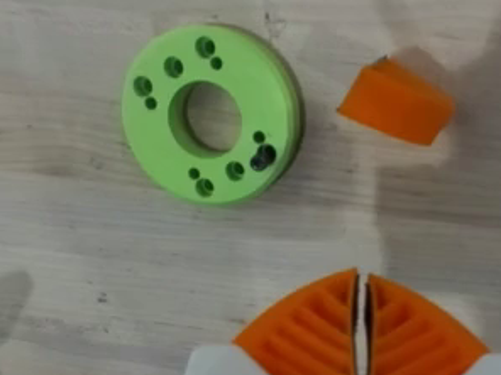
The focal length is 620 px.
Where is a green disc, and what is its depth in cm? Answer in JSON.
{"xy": [195, 54], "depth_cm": 29.3}
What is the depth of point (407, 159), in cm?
31.6
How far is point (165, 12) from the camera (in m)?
0.307
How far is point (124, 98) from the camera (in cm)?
30.5
